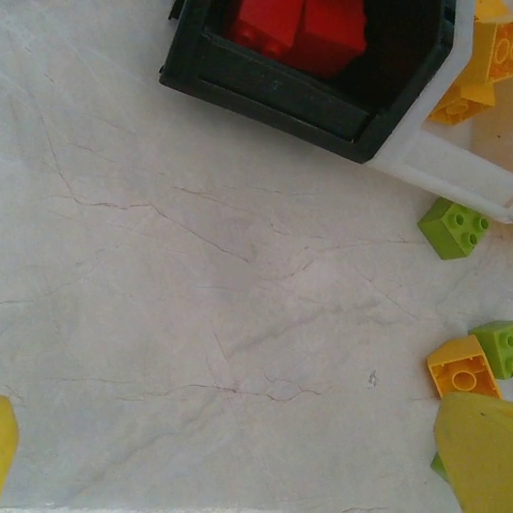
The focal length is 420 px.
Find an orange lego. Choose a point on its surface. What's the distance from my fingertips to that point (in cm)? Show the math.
Where the fingertips would meet: pixel (225, 416), depth: about 9.3 cm
Orange lego: pixel (459, 368), depth: about 25.3 cm
Forward = object depth - fingertip depth = 25.3 - 9.3 = 16.0 cm
Right of the fingertips: about 14.4 cm
Down from the fingertips: about 3.2 cm
Distance = sqrt(forward^2 + right^2 + down^2) = sqrt(16.0^2 + 14.4^2 + 3.2^2) = 21.8 cm
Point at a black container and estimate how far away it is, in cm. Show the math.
Pixel: (347, 114)
Edges: (160, 81), (429, 81)
Size in pixels = 429 - 160 = 269 px
Actual size: about 12.9 cm
Distance = focal length * actual size / size in pixels = 420 * 12.9 / 269 = 20.1 cm
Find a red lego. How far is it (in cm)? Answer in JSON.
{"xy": [264, 27], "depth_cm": 20.9}
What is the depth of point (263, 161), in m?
0.239
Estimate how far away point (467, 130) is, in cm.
30.7
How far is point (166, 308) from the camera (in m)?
0.206
